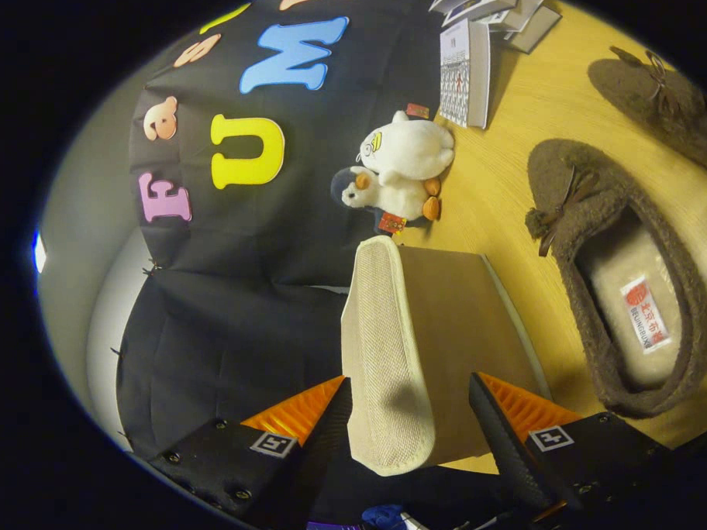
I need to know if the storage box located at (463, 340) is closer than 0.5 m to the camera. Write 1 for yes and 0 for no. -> 1
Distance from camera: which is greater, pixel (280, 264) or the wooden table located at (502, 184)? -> Pixel (280, 264) sits farther back.
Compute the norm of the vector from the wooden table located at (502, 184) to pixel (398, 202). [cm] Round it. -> My estimate is 23 cm.
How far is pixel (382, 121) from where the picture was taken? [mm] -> Looks like 664 mm.
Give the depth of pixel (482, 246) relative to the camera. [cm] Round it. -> Close to 34 cm.
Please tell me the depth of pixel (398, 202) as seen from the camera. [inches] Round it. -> Around 19 in.
